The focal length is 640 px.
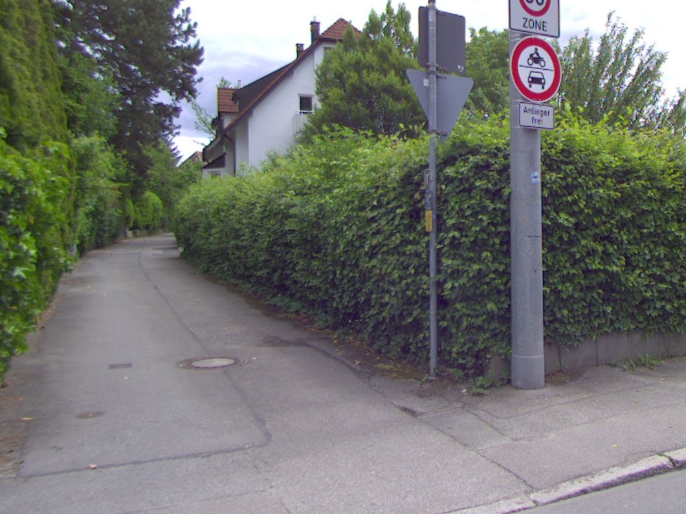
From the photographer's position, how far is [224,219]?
16.1 metres

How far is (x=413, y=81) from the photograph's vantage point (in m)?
6.40

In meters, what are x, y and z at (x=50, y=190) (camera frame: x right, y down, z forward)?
(-2.15, -0.49, 5.20)

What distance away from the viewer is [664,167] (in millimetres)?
6931

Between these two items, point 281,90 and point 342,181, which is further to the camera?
point 281,90

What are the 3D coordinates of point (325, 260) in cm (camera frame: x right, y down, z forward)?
(-23, 4, 937)

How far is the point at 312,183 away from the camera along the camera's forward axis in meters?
10.4

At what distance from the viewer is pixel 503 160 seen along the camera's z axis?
244 inches

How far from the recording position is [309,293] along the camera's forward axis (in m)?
10.4

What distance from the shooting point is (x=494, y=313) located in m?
6.14

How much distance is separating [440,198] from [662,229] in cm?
254

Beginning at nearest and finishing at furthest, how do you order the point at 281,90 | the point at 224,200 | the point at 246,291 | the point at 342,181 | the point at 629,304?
the point at 629,304, the point at 342,181, the point at 246,291, the point at 224,200, the point at 281,90

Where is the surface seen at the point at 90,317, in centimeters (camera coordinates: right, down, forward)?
(-381, 88, 1066)

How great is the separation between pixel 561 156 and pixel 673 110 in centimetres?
1659

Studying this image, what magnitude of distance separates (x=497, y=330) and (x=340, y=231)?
2959 millimetres

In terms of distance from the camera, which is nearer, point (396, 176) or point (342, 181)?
point (396, 176)

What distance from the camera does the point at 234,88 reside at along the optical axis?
35904mm

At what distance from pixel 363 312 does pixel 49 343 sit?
12.7 feet

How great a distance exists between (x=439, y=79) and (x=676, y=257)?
3328mm

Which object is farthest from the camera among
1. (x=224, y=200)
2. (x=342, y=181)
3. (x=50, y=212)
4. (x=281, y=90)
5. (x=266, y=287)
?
(x=281, y=90)

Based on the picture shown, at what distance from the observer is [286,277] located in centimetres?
1153

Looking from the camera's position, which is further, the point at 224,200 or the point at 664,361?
the point at 224,200

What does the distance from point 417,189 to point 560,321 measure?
202 centimetres
